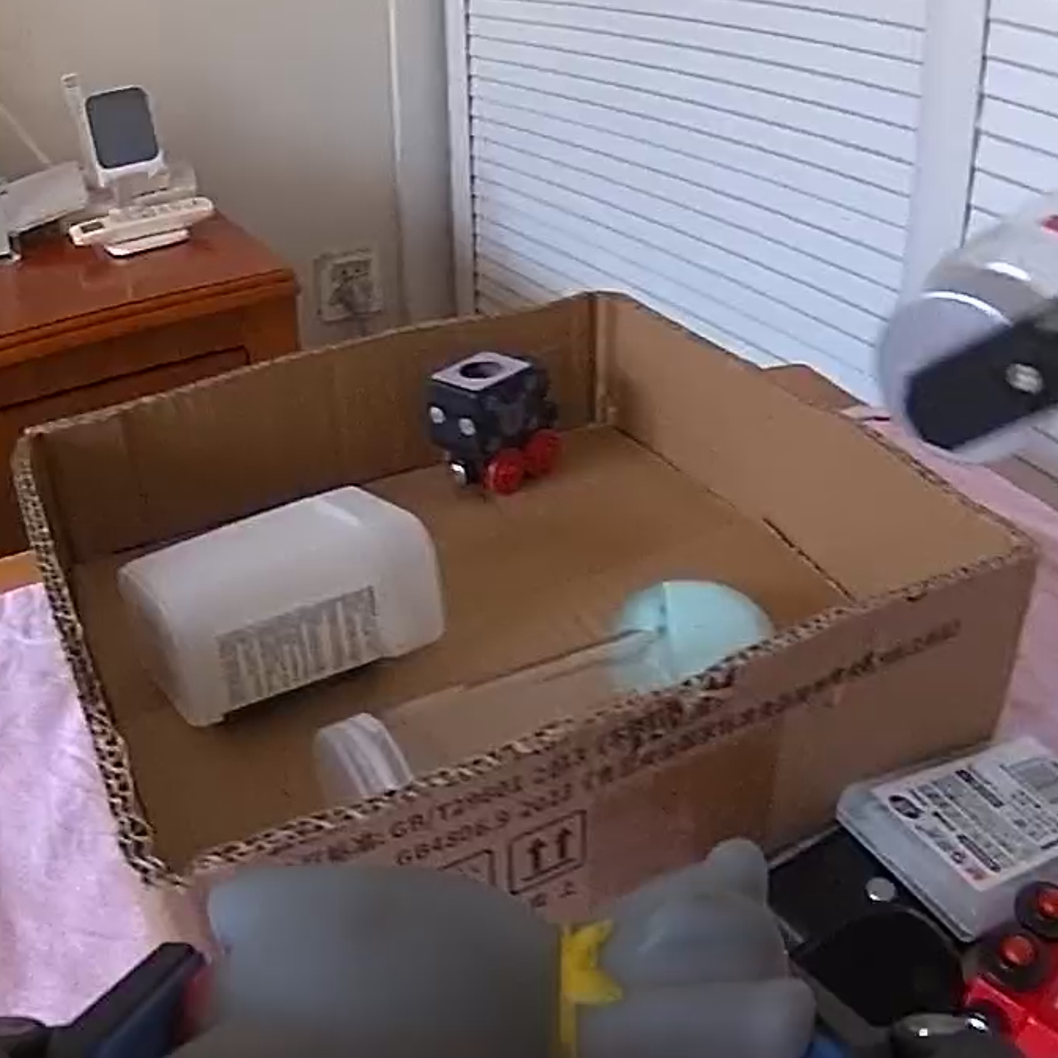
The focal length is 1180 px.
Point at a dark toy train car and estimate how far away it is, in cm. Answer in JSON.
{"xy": [496, 421], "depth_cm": 43.3}
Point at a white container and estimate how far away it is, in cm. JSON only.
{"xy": [284, 602], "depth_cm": 32.9}
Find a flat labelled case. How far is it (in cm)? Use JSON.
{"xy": [984, 814], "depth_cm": 29.9}
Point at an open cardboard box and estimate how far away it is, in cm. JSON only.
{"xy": [866, 657], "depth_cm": 28.1}
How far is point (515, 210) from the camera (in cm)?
124.3
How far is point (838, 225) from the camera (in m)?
0.805
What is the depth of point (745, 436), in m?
0.415
